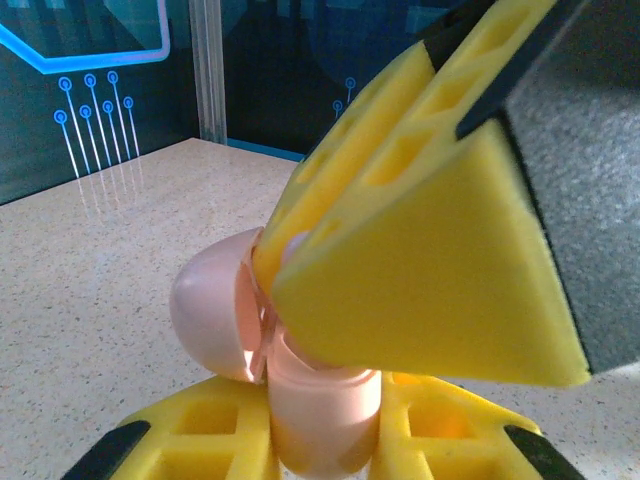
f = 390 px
1. Guess how far the pink charging case near 322,401 is from the lens. No need to be exact. Answer in a sentence.
Measured from the camera, the pink charging case near 322,401 is 6cm away.
2. Let me check the distance from the spot at pixel 343,240 to the pink charging case near 322,401. No need to be exact. Answer in a sentence.
The real-world distance between the spot at pixel 343,240 and the pink charging case near 322,401 is approximately 3cm.
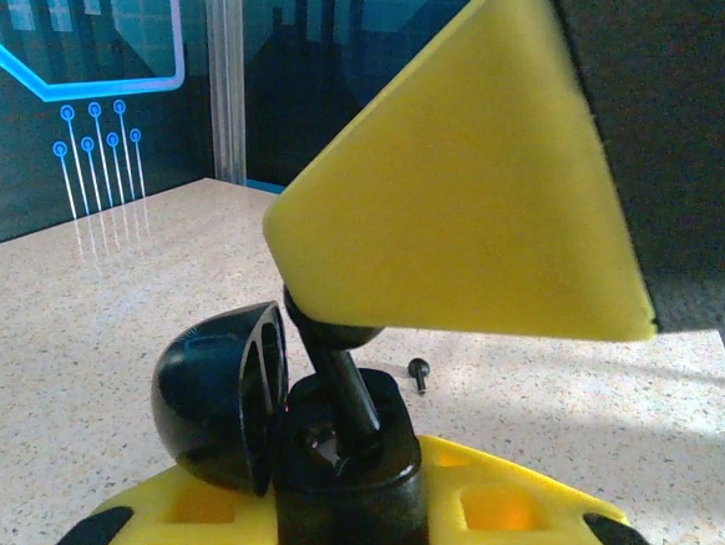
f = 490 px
3. Guess how far the black charging case near 350,480 is from the lens. No need to be exact. Answer in a sentence.
Measured from the camera, the black charging case near 350,480 is 6cm away.
4. Let me check the distance from the spot at pixel 26,307 to the black charging case near 350,480. No need to be exact. Answer in a sentence.
The real-world distance between the spot at pixel 26,307 and the black charging case near 350,480 is approximately 46cm.
